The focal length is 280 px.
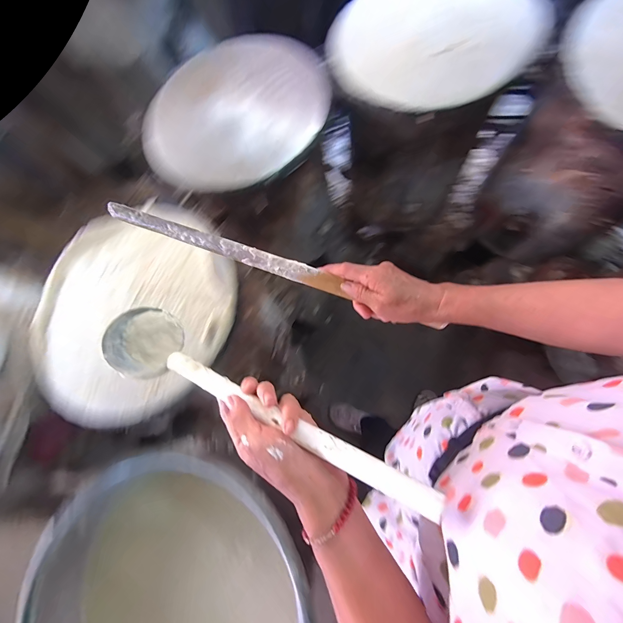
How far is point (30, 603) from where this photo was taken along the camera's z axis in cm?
56.2

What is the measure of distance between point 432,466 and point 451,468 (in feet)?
0.219

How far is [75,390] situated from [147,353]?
239 mm

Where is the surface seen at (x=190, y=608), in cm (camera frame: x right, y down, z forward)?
(-26.2, 64.1, 61.0)

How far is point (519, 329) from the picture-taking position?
1.002ft

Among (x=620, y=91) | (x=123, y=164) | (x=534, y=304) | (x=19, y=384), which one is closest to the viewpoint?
(x=534, y=304)

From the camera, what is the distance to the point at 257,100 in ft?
2.064

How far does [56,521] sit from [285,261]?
74.1cm

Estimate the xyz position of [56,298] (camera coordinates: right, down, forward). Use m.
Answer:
(-0.466, -0.024, 0.516)

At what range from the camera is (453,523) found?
0.217 metres

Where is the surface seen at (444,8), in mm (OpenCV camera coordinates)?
(237, -540, 504)

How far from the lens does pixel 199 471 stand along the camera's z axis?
0.583 meters

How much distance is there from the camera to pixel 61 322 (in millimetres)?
501

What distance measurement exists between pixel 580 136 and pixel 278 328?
29.70 inches

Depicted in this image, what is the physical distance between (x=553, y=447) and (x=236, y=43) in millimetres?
820

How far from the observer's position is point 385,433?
1073 mm

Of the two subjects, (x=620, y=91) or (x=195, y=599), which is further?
(x=195, y=599)

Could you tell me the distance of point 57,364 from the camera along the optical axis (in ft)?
1.581

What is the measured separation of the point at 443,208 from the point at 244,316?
0.789m

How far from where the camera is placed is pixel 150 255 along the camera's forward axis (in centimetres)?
52.1

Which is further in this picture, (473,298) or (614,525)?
(473,298)

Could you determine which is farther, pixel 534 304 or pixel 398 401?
pixel 398 401

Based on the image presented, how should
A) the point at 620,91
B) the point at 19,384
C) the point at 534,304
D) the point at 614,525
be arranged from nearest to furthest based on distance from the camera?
the point at 614,525 < the point at 534,304 < the point at 620,91 < the point at 19,384
